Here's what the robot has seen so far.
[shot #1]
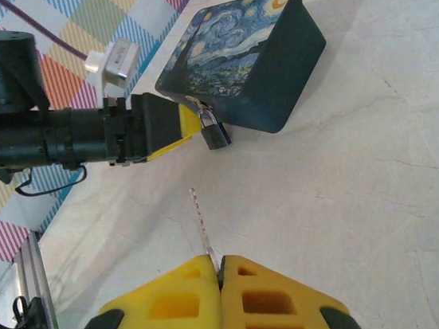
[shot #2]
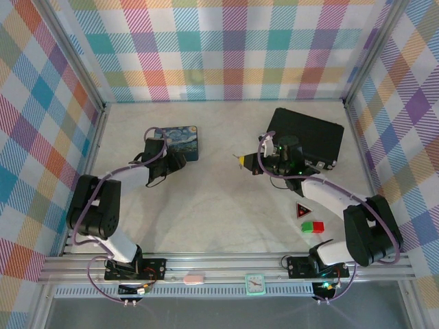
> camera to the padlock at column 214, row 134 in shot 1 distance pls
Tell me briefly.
Somewhere near 36.4 cm.
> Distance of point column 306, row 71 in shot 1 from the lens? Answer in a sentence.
Its depth is about 32.8 cm.
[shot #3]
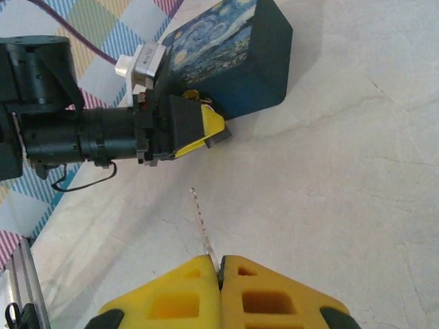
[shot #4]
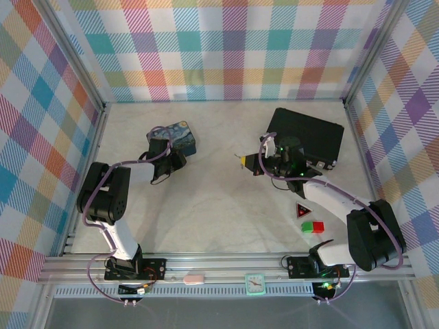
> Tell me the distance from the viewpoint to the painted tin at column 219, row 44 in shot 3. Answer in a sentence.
That's 33.7 cm.
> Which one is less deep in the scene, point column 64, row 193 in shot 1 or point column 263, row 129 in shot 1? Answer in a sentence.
Point column 263, row 129 in shot 1 sits closer.
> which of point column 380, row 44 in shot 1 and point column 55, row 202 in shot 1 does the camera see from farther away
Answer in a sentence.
My answer is point column 55, row 202 in shot 1.
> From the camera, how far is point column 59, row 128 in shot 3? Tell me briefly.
Maybe 30.1 cm.
